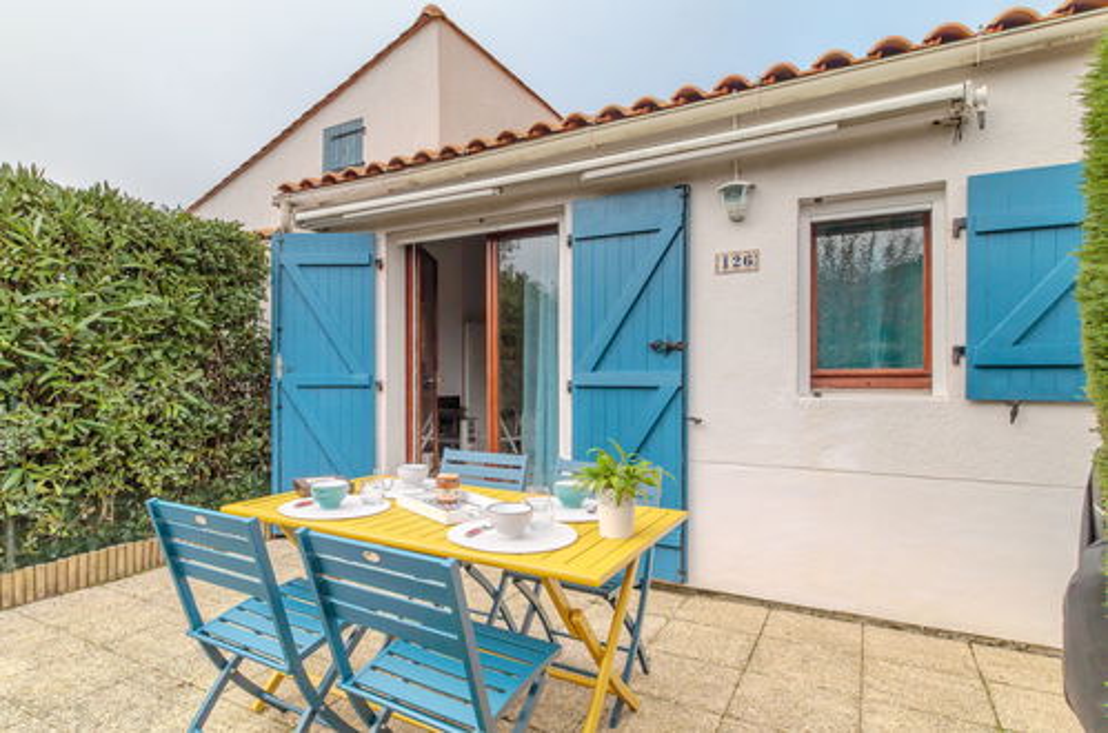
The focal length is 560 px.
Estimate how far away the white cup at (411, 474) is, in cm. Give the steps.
Edges: (396, 474), (428, 474)
Real size ≈ 14.9 cm
Apparent size = 428 - 396 = 32 px
Distance from the camera = focal length * real size / apparent size = 560 * 14.9 / 32 = 260.8 cm
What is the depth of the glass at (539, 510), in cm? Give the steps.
Edges: (540, 494), (540, 528)
Real size ≈ 12.8 cm
Apparent size = 528 - 494 = 34 px
Distance from the camera = focal length * real size / apparent size = 560 * 12.8 / 34 = 210.8 cm
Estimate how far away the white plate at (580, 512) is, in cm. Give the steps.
Edges: (554, 511), (596, 511)
Real size ≈ 15.8 cm
Apparent size = 596 - 554 = 42 px
Distance from the camera = focal length * real size / apparent size = 560 * 15.8 / 42 = 210.7 cm
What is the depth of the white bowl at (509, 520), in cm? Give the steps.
Edges: (486, 513), (532, 513)
Real size ≈ 15.0 cm
Apparent size = 532 - 486 = 46 px
Distance from the camera = focal length * real size / apparent size = 560 * 15.0 / 46 = 182.6 cm
